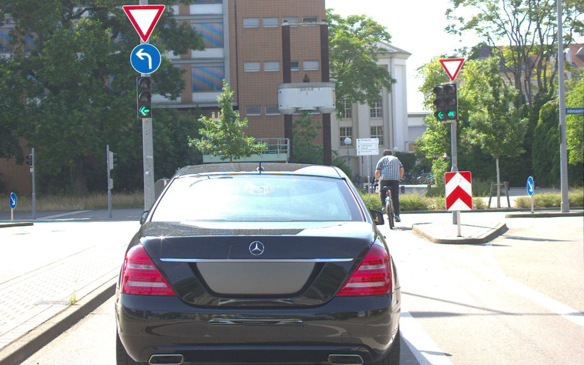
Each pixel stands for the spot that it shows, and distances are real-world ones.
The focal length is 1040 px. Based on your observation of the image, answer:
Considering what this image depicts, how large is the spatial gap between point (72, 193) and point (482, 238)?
153ft

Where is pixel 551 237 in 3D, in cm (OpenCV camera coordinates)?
(534, 119, 2126)

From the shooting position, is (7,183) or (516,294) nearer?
(516,294)

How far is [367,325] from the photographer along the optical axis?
5950 millimetres

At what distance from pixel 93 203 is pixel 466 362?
51.2 metres

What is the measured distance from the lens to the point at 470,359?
826 cm

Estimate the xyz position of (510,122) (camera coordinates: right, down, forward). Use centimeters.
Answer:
(956, -242, 4513)

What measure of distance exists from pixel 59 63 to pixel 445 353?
52137mm

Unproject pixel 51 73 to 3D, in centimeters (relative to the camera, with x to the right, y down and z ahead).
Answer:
(-1321, -581, 5775)

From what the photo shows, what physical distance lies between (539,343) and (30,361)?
4266 mm

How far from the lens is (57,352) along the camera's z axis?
8.42 m

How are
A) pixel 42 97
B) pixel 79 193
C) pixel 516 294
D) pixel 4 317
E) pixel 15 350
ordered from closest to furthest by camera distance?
pixel 15 350
pixel 4 317
pixel 516 294
pixel 79 193
pixel 42 97

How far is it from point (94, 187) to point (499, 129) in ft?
92.6

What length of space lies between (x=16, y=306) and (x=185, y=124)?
56807 millimetres

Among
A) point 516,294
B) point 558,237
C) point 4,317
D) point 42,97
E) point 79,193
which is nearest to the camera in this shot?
point 4,317

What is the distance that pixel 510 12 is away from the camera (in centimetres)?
7972

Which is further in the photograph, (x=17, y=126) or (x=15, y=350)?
(x=17, y=126)

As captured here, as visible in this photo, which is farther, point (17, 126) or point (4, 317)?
point (17, 126)

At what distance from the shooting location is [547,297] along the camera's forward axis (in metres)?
12.1

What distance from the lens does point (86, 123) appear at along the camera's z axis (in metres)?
57.5

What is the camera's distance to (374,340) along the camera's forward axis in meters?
6.02

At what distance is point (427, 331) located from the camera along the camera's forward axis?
9.61 meters

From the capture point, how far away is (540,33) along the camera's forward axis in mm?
74952
